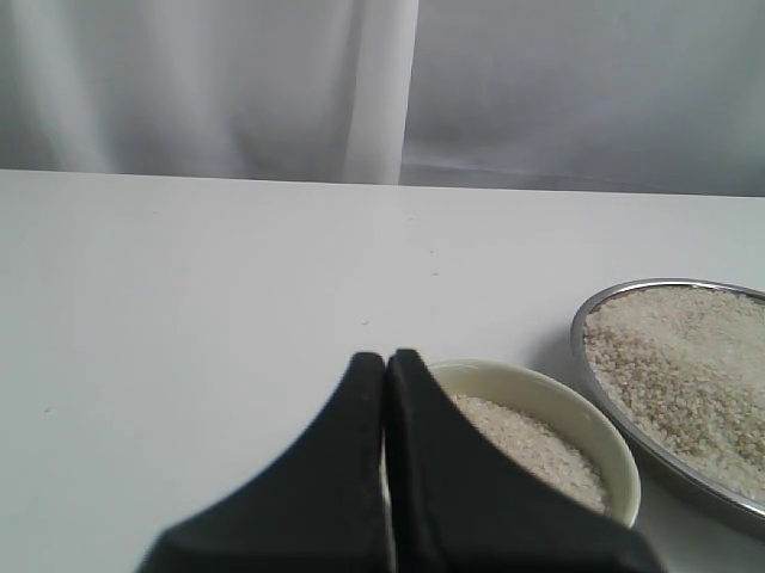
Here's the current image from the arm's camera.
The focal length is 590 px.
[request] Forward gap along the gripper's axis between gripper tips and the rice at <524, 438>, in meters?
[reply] 0.165 meters in the pointing direction.
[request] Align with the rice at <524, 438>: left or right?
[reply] Hmm, right.
